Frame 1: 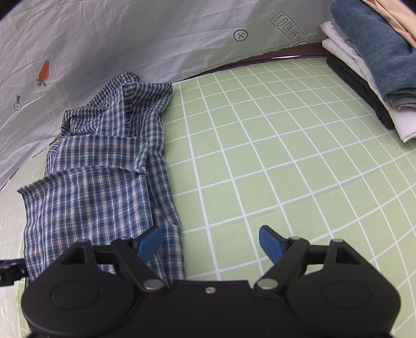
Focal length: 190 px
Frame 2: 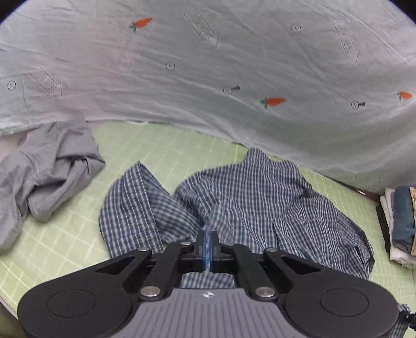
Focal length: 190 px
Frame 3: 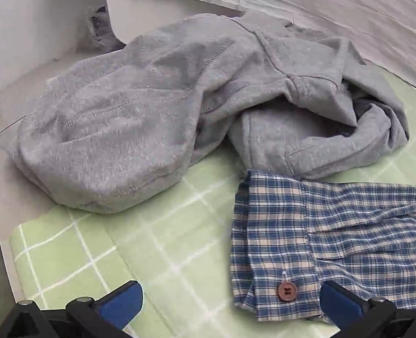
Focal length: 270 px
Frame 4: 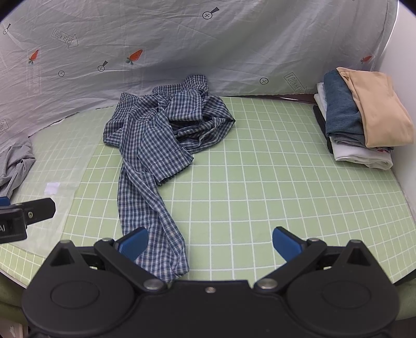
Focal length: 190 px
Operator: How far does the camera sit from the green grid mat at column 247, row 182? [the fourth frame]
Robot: 412 mm.
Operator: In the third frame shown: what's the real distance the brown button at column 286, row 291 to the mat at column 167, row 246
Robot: 85 mm.
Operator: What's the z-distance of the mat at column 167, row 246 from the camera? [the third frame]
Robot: 179 mm.
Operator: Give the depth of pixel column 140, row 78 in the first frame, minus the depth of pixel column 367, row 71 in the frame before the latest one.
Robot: 117 mm.
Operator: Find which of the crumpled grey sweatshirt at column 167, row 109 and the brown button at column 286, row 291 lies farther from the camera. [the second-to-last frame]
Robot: The crumpled grey sweatshirt.
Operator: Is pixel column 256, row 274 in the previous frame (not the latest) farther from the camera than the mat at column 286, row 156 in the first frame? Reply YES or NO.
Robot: NO.
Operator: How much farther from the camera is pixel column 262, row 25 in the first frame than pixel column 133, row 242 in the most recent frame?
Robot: 193 mm.
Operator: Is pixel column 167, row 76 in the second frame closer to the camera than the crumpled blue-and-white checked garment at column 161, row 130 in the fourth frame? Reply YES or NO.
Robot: NO.
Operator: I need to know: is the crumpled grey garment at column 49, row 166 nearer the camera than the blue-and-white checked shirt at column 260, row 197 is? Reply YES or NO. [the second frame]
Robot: YES.
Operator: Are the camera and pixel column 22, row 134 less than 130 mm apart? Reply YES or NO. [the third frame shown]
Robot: NO.
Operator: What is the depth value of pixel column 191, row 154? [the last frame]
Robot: 457 mm.
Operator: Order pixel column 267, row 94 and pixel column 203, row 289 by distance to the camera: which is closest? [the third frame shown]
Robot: Pixel column 203, row 289.
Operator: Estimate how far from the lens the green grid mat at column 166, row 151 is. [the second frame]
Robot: 501 mm.
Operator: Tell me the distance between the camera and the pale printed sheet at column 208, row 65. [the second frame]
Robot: 467 mm.
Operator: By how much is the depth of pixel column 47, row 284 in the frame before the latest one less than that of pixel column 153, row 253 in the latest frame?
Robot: 149 mm.
